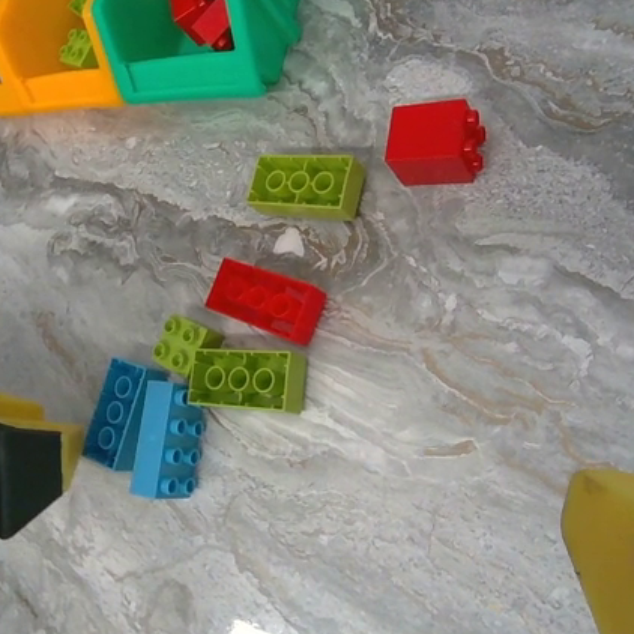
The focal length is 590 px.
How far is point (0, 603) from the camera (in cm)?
39.4
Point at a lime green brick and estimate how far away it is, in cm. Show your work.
Pixel: (308, 187)
Opposite edges: (304, 217), (309, 154)
Size in the image = √((309 - 304)² + (217 - 154)²) = 63 px
True size ≈ 3.8 cm
Distance from the camera = focal length × true size / size in the image = 590 × 3.8 / 63 = 35.6 cm
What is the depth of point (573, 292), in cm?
26.7
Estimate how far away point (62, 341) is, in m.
0.43
